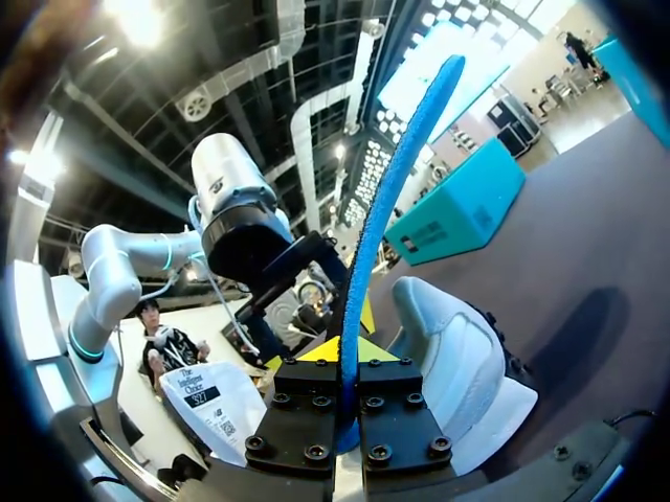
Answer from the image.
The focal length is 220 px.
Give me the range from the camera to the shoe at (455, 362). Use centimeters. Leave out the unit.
9.5

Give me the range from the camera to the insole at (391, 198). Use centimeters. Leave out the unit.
6.7

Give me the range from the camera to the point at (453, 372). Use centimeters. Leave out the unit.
9.2

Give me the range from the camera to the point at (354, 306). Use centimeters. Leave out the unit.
7.6

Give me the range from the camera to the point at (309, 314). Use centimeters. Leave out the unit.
269.1

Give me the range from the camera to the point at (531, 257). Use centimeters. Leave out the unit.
21.2

